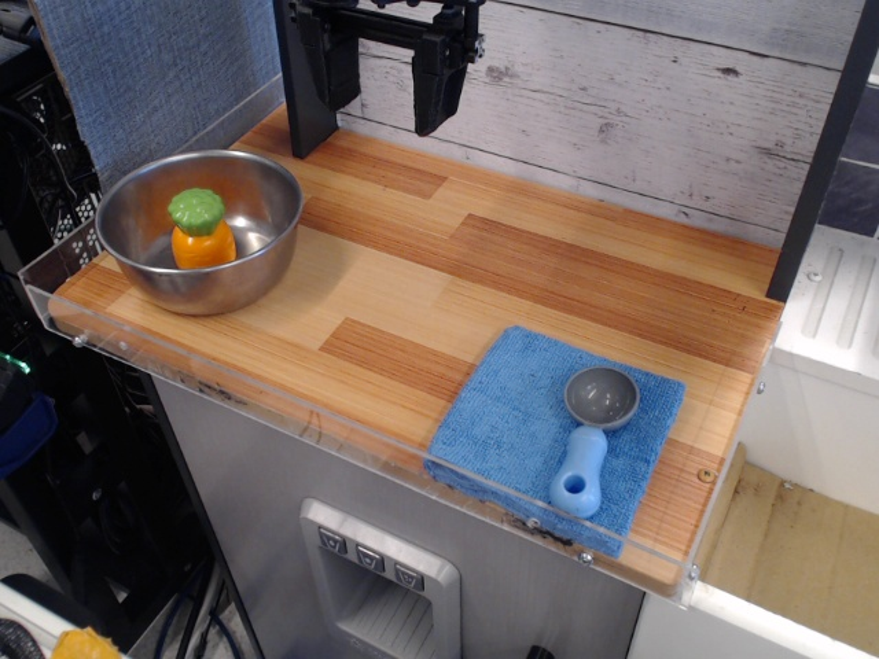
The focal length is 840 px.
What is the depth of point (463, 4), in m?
0.35
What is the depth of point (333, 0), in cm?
39.8
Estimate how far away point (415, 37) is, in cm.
37.8
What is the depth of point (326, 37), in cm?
39.6
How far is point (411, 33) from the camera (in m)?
0.38
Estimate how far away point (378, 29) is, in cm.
38.6
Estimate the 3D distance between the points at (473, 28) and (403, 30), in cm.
3.4
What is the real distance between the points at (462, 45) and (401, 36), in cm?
3.1
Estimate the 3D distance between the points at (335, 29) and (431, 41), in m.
0.06
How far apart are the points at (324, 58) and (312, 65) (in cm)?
0.9
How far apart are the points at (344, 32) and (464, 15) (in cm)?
6.7
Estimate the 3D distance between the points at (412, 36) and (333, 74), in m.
0.05
